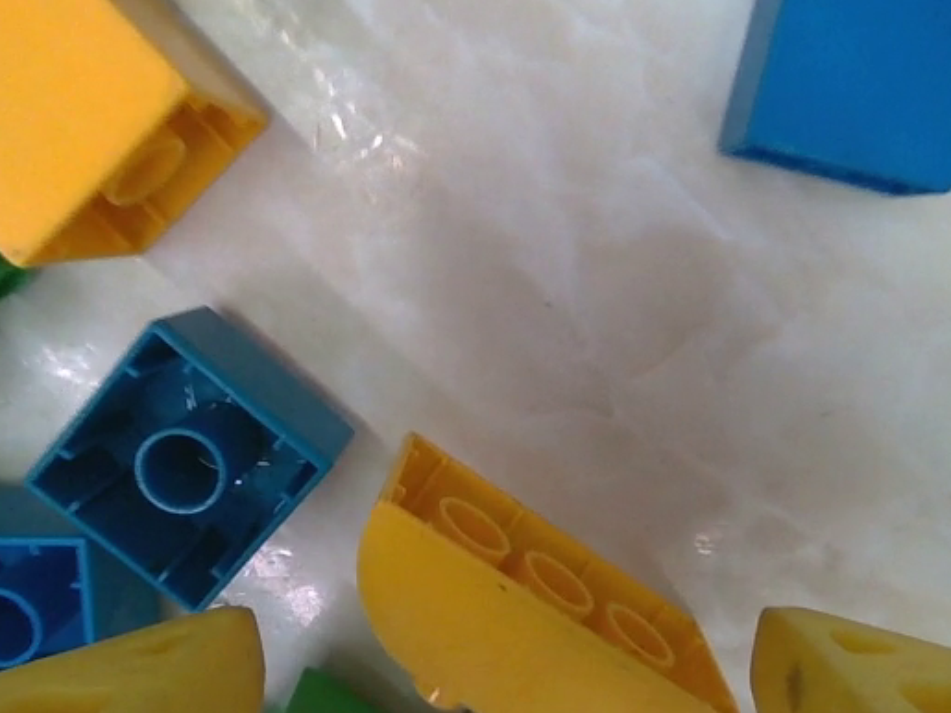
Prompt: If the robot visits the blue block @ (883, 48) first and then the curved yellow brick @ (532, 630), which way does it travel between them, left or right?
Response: Left.

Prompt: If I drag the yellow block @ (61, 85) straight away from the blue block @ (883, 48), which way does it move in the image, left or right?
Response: Left.

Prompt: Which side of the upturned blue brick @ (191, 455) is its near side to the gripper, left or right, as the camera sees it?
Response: Right.

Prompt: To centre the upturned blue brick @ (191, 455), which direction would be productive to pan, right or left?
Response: Left.

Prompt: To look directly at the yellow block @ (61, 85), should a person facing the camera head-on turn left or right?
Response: Right.

